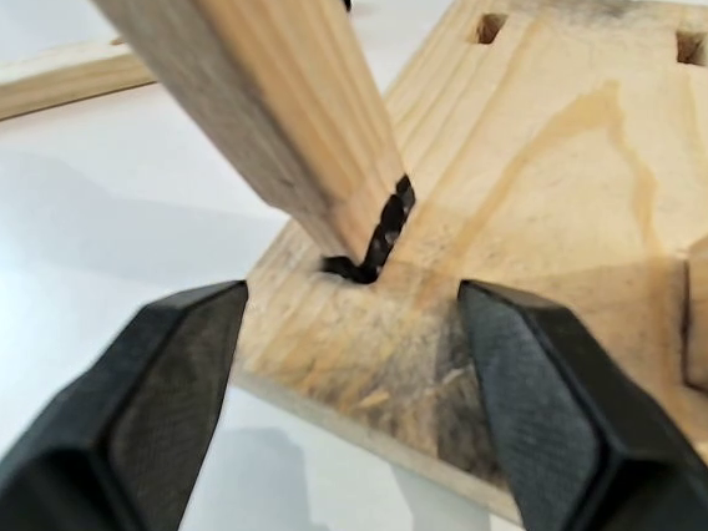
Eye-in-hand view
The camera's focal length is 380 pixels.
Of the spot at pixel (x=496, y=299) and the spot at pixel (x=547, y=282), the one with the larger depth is the spot at pixel (x=547, y=282).
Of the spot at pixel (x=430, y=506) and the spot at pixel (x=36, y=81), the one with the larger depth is the spot at pixel (x=36, y=81).
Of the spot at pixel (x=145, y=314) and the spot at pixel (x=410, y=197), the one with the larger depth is the spot at pixel (x=410, y=197).
